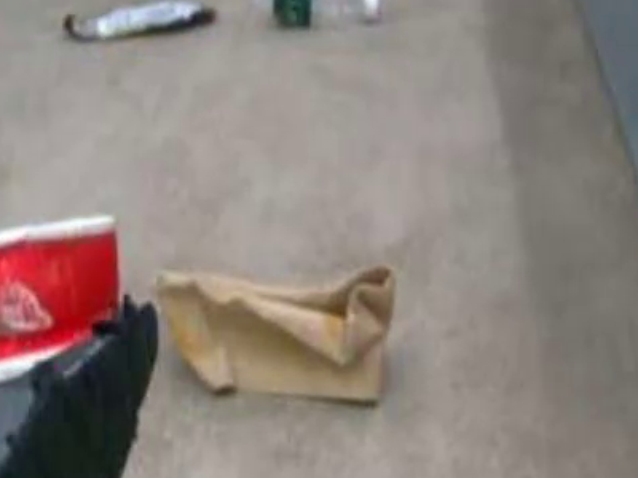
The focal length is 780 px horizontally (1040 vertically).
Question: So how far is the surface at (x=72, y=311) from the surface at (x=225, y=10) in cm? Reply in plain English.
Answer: The real-world distance between the surface at (x=72, y=311) and the surface at (x=225, y=10) is approximately 63.7 centimetres.

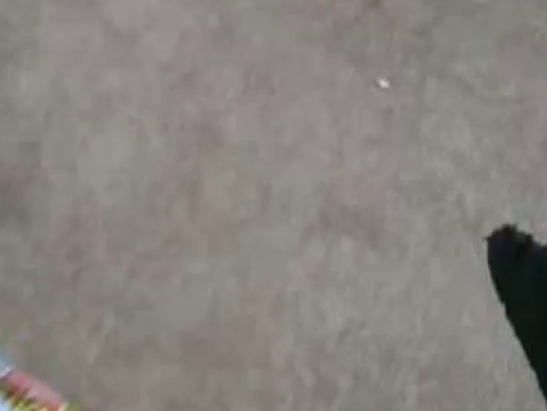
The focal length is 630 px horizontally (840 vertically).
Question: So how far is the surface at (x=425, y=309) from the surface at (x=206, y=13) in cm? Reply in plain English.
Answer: The real-world distance between the surface at (x=425, y=309) and the surface at (x=206, y=13) is approximately 29.9 centimetres.

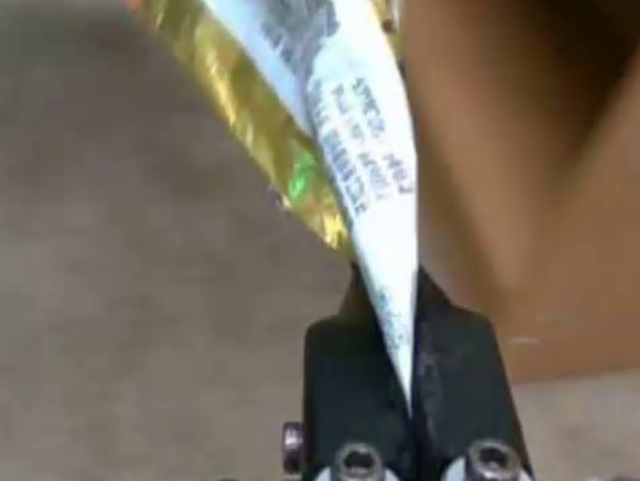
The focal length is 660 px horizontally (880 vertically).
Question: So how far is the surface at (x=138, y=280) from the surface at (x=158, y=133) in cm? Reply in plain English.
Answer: The real-world distance between the surface at (x=138, y=280) and the surface at (x=158, y=133) is approximately 11.9 centimetres.

